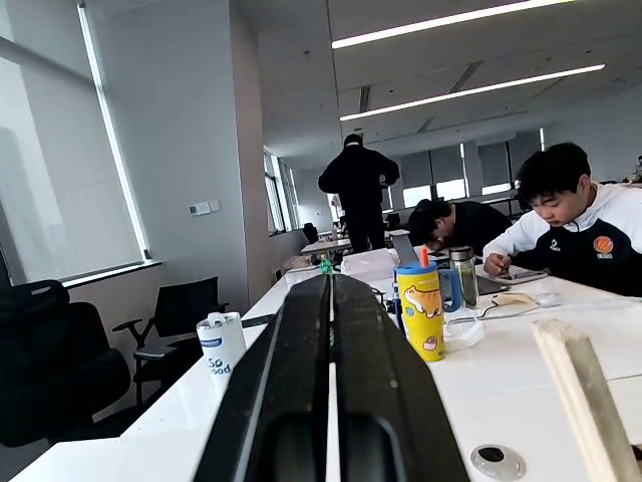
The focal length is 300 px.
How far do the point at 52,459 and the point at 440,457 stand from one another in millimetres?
761

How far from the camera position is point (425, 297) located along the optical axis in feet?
2.01

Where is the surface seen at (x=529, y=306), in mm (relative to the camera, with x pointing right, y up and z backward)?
(547, -118, -828)

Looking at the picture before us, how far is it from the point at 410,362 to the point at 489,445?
0.45 meters

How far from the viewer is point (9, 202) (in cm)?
156.6

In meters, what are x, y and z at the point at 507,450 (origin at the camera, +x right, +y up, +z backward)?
(0.229, -0.239, -0.389)

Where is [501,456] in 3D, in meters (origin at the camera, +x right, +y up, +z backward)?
(0.217, -0.242, -0.381)

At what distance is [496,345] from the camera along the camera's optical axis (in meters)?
0.66

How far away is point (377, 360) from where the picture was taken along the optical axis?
61 mm

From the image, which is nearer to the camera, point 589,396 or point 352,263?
point 589,396

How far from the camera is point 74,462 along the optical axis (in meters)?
0.51

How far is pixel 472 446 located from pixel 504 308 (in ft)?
1.77

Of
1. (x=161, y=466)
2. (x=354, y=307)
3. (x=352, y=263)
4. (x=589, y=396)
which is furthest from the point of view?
(x=352, y=263)

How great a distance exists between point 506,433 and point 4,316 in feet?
5.56

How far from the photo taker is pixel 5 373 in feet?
3.69

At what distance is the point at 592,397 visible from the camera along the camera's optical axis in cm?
19.2

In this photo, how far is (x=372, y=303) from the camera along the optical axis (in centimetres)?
7.5

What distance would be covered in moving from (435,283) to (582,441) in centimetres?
41.4

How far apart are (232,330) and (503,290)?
850 millimetres

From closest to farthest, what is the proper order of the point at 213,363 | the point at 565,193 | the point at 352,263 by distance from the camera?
1. the point at 213,363
2. the point at 565,193
3. the point at 352,263

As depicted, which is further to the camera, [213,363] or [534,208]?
[534,208]

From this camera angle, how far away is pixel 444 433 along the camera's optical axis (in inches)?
1.96

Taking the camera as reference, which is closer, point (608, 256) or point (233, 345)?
point (233, 345)
